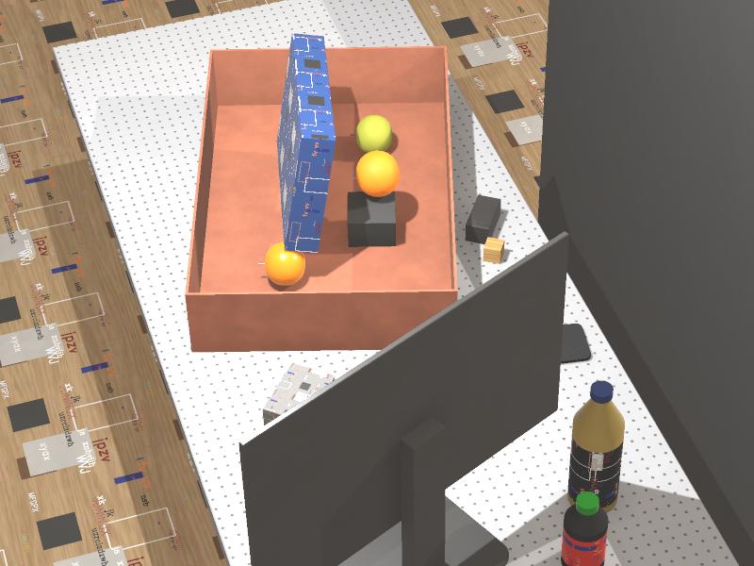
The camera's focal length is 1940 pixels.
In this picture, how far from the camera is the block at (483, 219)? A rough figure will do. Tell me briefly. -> 3.1 metres from the camera.
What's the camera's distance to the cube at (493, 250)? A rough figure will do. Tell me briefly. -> Roughly 3.0 metres.
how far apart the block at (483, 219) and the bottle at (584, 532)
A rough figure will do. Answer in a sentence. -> I'd say 0.7 metres.
